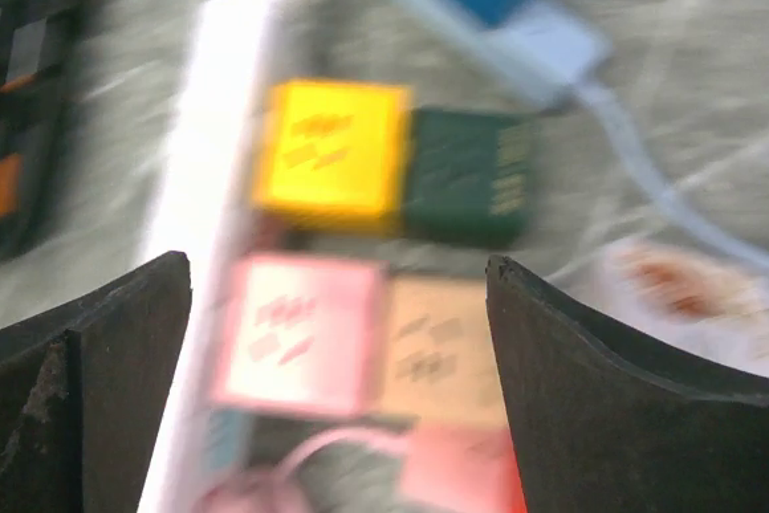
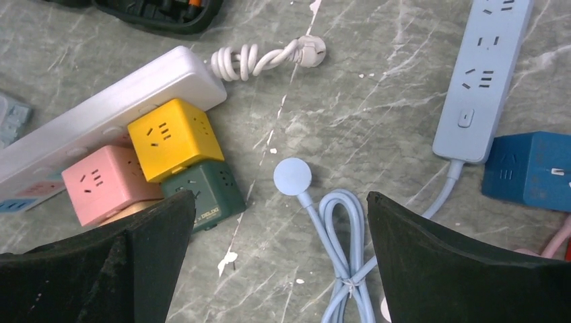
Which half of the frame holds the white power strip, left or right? left
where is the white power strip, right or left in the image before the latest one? left
